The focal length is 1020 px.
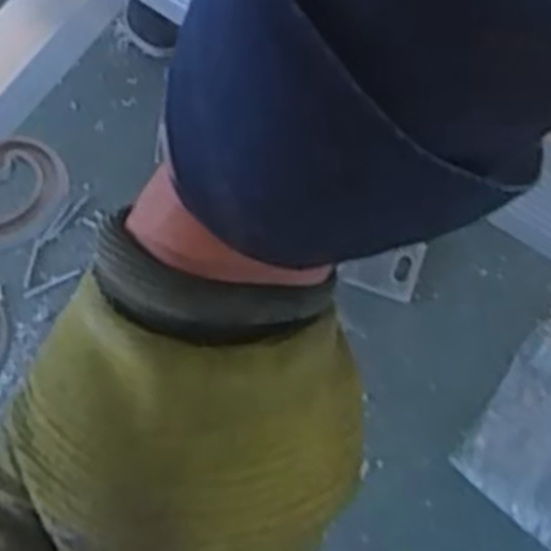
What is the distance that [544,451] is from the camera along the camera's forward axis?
30.42 inches

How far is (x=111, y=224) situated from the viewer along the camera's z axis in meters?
0.283

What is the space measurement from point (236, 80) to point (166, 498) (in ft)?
0.369

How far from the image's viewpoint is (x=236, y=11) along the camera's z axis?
0.219m

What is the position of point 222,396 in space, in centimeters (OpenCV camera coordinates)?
(-1.4, 3.1, 27.4)

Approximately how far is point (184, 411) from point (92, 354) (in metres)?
0.031

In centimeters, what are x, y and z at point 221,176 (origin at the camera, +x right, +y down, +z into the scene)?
(-1.3, -2.4, 24.7)

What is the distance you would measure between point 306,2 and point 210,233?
0.243ft

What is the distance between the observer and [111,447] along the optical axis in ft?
0.899

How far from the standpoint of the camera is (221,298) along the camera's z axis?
26.8cm

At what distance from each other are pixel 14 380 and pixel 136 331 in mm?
579

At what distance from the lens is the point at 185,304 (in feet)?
0.887

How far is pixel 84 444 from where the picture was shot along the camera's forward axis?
0.276 m

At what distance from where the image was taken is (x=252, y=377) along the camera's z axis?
27.5 cm

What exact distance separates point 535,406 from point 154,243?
0.572 metres

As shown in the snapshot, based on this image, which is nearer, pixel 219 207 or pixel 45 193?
pixel 219 207

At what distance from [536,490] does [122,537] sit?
550 mm

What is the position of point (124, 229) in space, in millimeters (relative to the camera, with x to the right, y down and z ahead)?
(-42, -13, 282)

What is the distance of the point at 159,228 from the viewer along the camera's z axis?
269 millimetres
